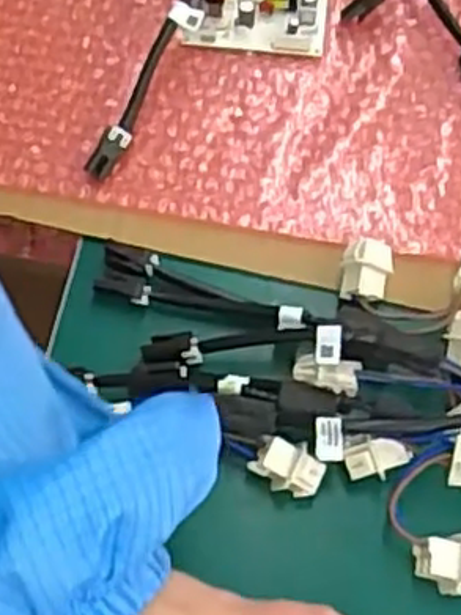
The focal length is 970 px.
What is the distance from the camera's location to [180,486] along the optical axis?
32.7 centimetres

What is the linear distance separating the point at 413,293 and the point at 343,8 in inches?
7.61

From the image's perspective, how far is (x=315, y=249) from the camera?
53.0cm

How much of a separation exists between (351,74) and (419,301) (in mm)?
147

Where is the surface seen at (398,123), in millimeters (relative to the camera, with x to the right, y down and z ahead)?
(98, -107, 561)

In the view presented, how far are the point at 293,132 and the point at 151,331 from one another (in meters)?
0.145

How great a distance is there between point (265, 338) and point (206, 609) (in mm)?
168

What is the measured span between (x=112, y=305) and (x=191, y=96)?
135 millimetres

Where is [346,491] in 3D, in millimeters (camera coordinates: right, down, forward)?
(57, 90, 488)

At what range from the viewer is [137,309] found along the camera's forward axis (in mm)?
515

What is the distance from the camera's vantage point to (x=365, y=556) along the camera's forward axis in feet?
1.591

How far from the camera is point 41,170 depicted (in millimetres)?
538

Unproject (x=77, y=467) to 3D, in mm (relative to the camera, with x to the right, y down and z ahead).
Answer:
(-49, 51, 313)

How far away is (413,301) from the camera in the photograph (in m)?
0.518

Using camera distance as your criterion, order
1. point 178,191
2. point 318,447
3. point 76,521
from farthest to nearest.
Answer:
point 178,191
point 318,447
point 76,521

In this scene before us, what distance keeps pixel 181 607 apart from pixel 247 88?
0.321 m

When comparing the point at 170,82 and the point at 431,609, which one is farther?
the point at 170,82

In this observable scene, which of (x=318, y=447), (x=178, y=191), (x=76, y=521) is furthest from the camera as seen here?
(x=178, y=191)

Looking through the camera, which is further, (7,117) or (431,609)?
(7,117)

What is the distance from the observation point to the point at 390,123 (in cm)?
56.1

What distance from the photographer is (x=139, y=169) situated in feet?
1.771

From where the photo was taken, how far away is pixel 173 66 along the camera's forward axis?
22.42 inches

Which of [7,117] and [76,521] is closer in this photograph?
[76,521]
